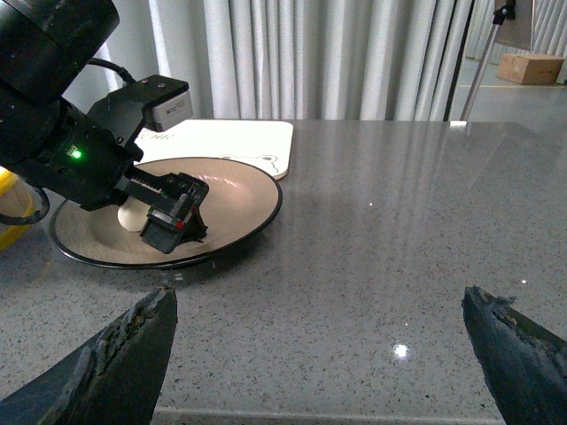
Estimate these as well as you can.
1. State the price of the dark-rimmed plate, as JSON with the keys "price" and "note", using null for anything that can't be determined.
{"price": null, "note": "The price can't be told from the photo."}
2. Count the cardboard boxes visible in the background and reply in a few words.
One cardboard box
3. distance camera point [550, 345]
74 millimeters
4. Please report the distance between the lens and the plate located at [257, 223].
326 millimeters
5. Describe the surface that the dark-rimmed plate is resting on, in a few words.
A speckled grey tabletop
6. Tell me how far it is between the plate located at [257, 223] and point [447, 192].
297 millimeters
